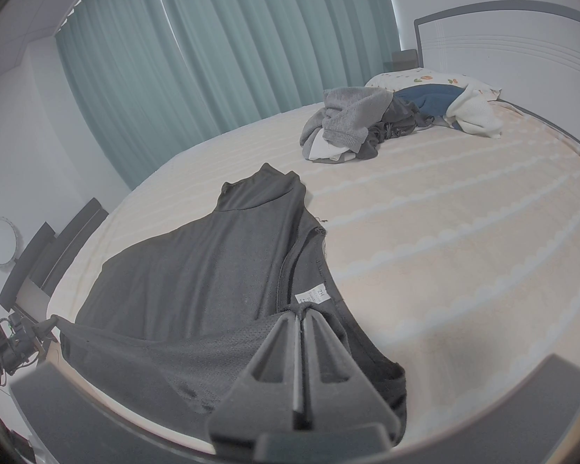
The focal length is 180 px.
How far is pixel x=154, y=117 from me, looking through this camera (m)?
The estimated depth of pixel x=154, y=117 from the camera is 1.370m.
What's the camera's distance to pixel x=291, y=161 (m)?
Pixel x=291, y=161 is at a depth of 0.421m.
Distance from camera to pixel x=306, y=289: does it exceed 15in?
no
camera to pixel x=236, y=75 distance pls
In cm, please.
From the lens, pixel x=236, y=75 is about 112.8cm away.
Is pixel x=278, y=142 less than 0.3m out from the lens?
no
